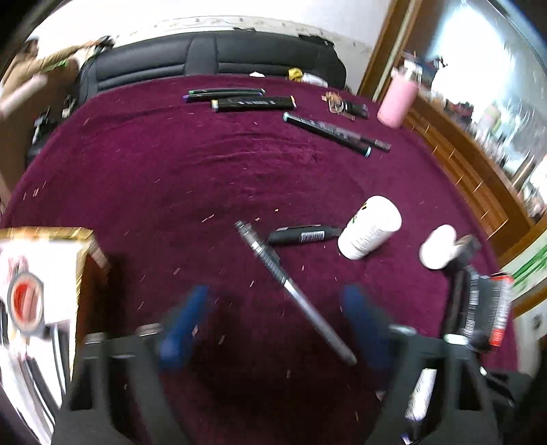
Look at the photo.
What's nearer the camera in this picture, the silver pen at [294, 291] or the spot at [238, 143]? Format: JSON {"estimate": "silver pen at [294, 291]"}
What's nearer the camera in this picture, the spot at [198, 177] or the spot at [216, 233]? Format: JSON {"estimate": "spot at [216, 233]"}
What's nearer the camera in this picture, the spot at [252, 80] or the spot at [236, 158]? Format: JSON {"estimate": "spot at [236, 158]"}
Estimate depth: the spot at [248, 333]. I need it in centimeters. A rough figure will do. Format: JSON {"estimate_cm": 13}
